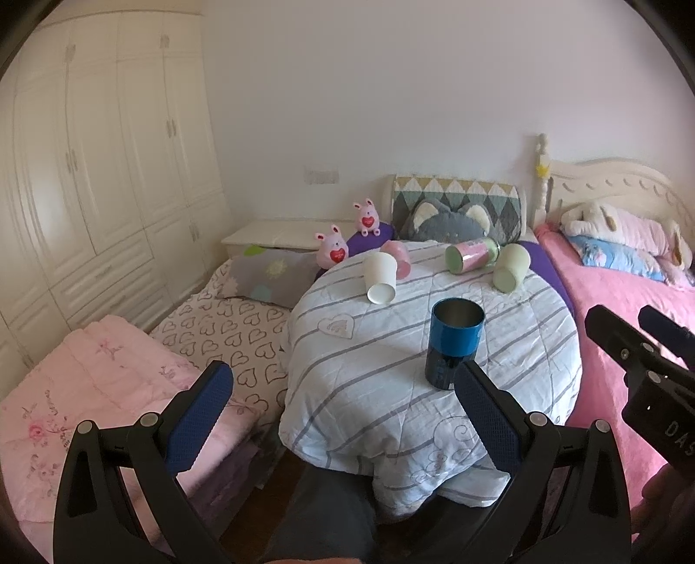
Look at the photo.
the spot at (220, 499) vs the striped quilt at (391, 347) farther = the spot at (220, 499)
camera depth of the spot at (359, 136) = 1384 millimeters
direct distance the blue metal cup at (453, 342)–the spot at (438, 76) = 1431 millimeters
the blue metal cup at (453, 342) camera distance = 278 millimeters
